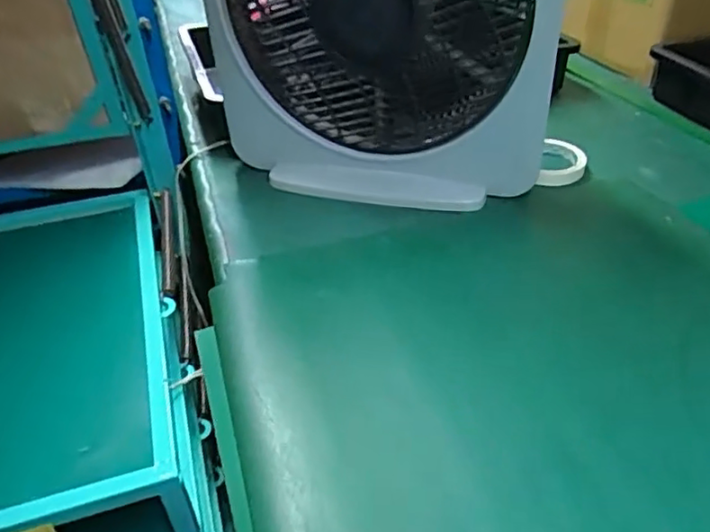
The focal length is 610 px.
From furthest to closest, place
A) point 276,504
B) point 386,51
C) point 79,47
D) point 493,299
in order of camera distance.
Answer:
point 79,47 > point 386,51 > point 493,299 > point 276,504

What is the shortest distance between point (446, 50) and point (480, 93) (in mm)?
57

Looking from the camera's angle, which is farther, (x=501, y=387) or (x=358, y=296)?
(x=358, y=296)

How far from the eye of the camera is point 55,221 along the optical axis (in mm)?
919

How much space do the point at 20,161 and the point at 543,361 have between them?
2.784 ft

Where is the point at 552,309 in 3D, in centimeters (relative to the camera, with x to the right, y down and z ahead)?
(17.7, 3.9, 53.1)

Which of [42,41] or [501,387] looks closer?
[501,387]

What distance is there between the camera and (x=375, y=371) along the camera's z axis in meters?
0.50

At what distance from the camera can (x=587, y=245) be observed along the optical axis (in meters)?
0.60

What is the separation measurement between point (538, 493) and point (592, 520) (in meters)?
0.04

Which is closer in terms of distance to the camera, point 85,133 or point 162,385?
point 162,385

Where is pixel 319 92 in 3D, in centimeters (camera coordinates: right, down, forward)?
(-3.8, -18.7, 65.6)

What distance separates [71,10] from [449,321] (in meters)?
0.57

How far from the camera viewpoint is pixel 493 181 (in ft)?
2.21

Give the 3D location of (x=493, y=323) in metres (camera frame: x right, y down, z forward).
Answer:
(0.120, 0.050, 0.515)

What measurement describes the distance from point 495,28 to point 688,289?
30.8cm

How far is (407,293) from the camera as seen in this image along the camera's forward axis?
0.56 metres

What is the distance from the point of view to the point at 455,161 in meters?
0.67

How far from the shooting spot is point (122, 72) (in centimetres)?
82.0

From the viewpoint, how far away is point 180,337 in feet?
2.84

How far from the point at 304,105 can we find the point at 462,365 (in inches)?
13.95

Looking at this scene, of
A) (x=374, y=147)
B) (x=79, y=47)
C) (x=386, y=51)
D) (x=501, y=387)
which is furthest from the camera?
(x=79, y=47)

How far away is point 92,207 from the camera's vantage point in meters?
0.93
